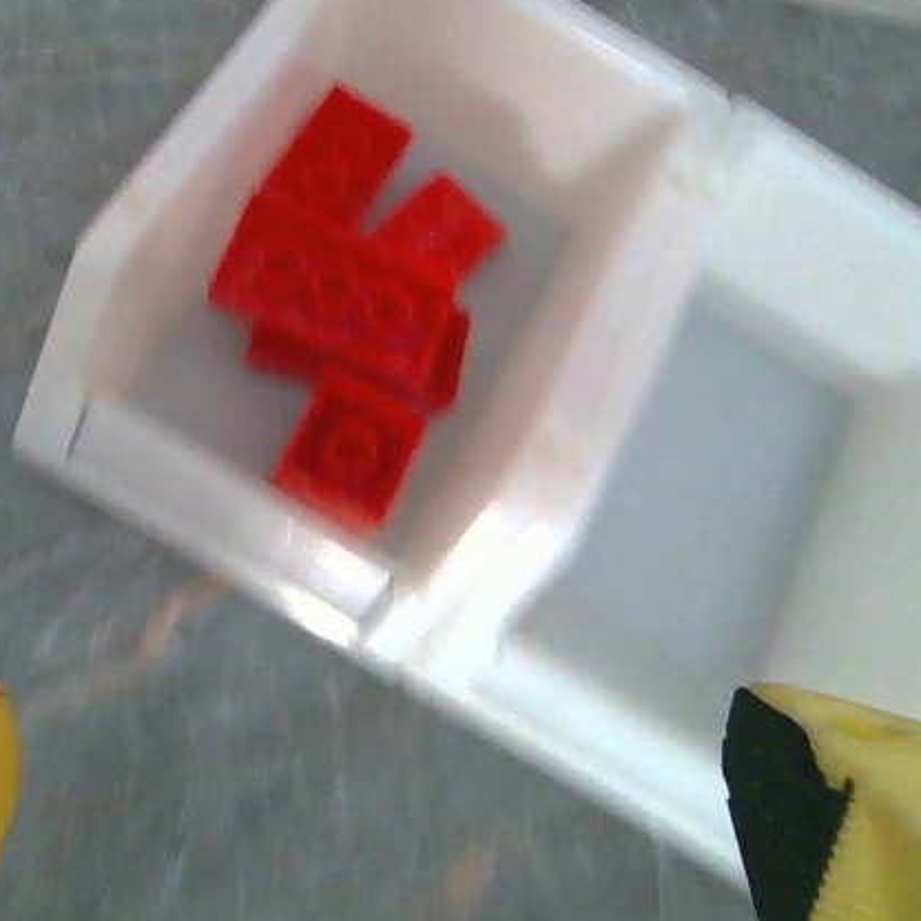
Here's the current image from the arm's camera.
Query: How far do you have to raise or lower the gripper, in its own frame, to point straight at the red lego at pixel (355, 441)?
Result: 3.7 cm down.
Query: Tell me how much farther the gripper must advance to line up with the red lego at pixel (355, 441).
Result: 13.7 cm.
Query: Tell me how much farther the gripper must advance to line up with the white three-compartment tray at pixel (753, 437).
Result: 20.3 cm.
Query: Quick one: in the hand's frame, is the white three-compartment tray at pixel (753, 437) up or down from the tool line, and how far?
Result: 6.8 cm down.
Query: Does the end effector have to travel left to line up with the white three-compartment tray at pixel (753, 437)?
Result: Nope.
